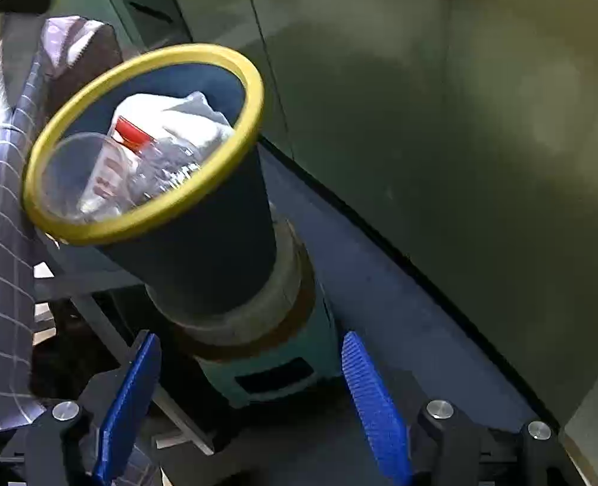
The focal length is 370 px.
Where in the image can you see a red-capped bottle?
[131,142]

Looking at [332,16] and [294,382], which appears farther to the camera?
[294,382]

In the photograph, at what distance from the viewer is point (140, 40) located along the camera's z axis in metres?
1.379

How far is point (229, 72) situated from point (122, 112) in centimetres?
11.9

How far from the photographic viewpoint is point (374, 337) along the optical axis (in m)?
0.820

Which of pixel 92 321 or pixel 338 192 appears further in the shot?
pixel 338 192

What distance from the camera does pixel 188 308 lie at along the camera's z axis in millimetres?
439

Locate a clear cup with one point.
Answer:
(69, 181)

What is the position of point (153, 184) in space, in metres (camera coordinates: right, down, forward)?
(-0.105, -0.043, 0.251)

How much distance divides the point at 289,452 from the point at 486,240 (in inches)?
22.92

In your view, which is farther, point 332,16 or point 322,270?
point 322,270

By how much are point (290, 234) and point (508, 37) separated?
372 millimetres

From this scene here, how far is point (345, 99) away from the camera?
1.961ft

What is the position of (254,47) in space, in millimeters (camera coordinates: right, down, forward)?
(-85, -420, 705)

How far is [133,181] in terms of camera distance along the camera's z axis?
25.8 centimetres

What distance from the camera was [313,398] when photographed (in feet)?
2.518

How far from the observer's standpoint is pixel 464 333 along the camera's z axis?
78.2 centimetres

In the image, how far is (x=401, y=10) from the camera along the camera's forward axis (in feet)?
1.163

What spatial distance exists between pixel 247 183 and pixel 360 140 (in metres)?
0.402
